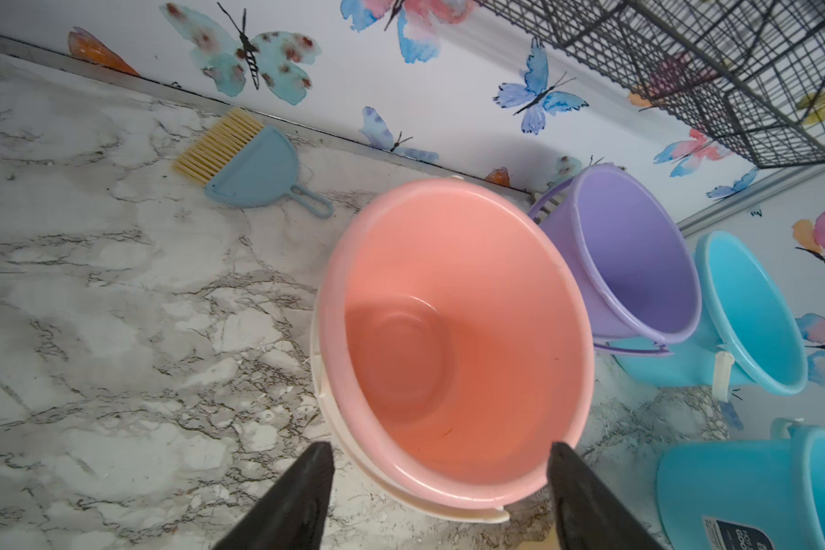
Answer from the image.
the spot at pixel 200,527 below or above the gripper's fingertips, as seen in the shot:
below
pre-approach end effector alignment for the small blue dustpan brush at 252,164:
219mm left; 35mm up
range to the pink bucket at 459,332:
390mm
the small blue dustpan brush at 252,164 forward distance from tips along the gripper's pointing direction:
327mm
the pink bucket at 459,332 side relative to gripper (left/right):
right
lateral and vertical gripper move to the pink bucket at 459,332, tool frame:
30mm right; 145mm down
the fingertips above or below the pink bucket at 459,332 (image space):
below
